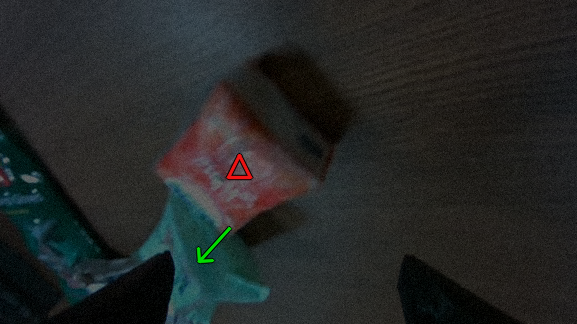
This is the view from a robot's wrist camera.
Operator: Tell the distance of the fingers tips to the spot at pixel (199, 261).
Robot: Roughly 3.1 inches.
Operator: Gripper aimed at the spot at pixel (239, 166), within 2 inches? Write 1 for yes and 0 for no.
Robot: 1
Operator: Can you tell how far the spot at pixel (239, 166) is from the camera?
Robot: Roughly 4.3 inches.
